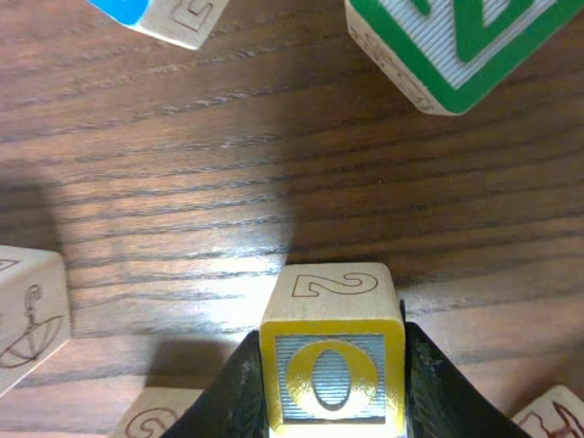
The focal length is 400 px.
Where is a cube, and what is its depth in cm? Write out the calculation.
Position in the image: (332, 324)
Edge pixels: (262, 350), (404, 350)
Size in the image = 404 - 262 = 142 px
Real size ≈ 2.9 cm
Distance = focal length × real size / size in the image = 400 × 2.9 / 142 = 8.2 cm
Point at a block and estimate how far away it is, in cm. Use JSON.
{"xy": [3, 281], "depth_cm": 9.6}
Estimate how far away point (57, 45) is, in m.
0.100
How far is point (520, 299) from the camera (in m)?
0.109
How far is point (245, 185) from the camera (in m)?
0.106
